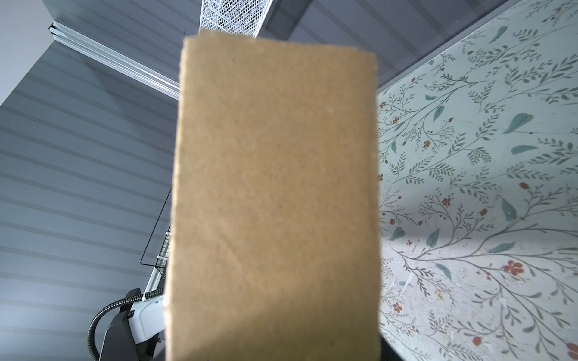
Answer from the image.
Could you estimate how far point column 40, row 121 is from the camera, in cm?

60.4cm.

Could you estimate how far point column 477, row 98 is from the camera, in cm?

33.4cm.

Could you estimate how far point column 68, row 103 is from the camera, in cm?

64.3cm.

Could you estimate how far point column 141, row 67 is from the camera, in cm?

73.2cm.

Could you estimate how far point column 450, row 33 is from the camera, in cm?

42.9cm.

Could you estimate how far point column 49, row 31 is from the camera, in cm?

63.9cm.

